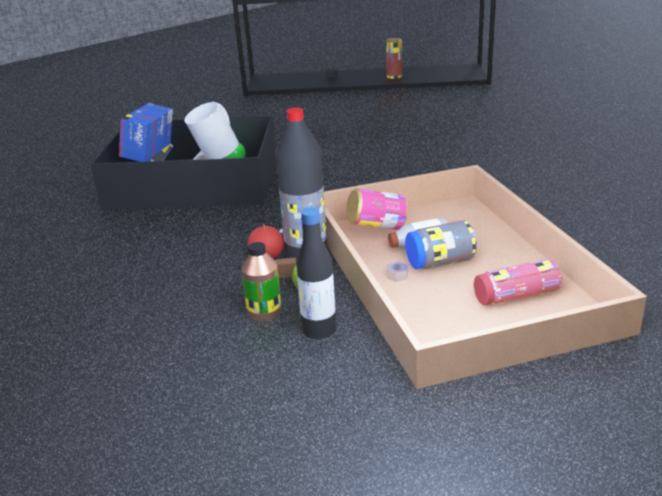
Input: I'm trying to tell which is farther from the camera, the bottle @ <315, 279> or the box @ <145, 132>.
Output: the box
Input: I'm trying to tell which is farther from the camera, the jar @ <440, 245> or the surface at <590, 118>.
Output: the surface at <590, 118>
Input: I'm trying to tell which is farther from the camera, the surface at <502, 304> or the surface at <74, 116>.
Output: the surface at <74, 116>
Input: I'm trying to tell which is farther from the camera, the surface at <164, 152> or the surface at <366, 286>.
Output: the surface at <164, 152>
Input: Give the depth of the surface at <101, 415> relative to the camera.
Output: 109 centimeters
Input: Looking at this photo, what's the depth of the surface at <586, 317>?
Output: 114 centimeters
Input: Measure the straight-line distance from the box @ <145, 132> to the bottle @ <315, 279>.
Output: 75 centimeters
